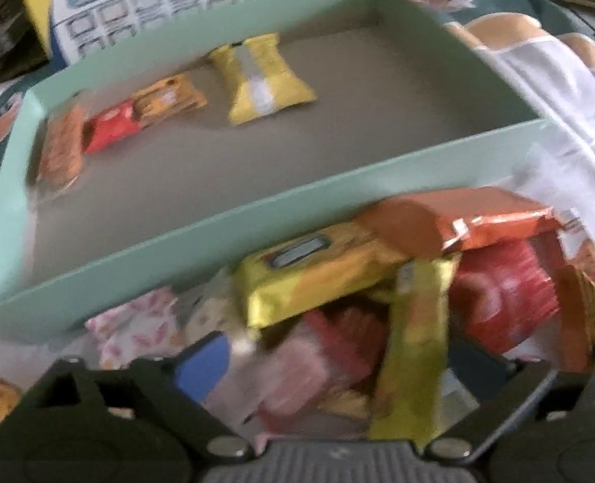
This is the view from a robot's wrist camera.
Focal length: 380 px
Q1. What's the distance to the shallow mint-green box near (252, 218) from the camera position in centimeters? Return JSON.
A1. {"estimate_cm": 19.3}

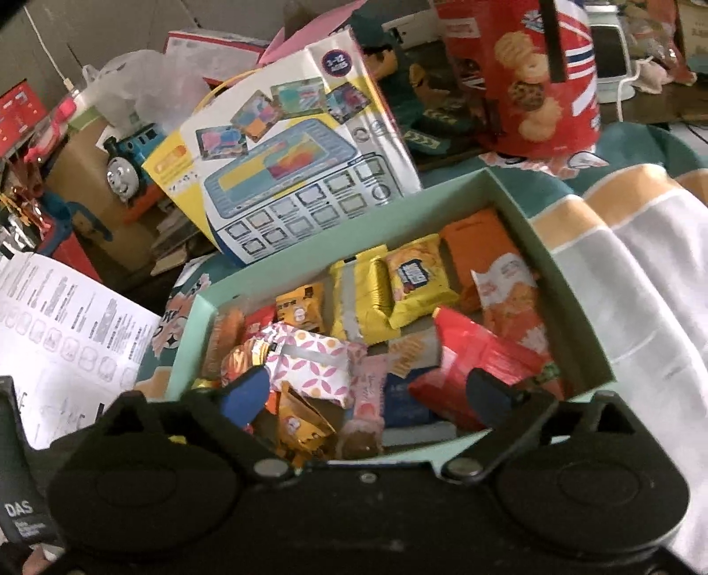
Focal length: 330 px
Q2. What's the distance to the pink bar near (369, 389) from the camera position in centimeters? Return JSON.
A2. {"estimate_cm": 25.2}

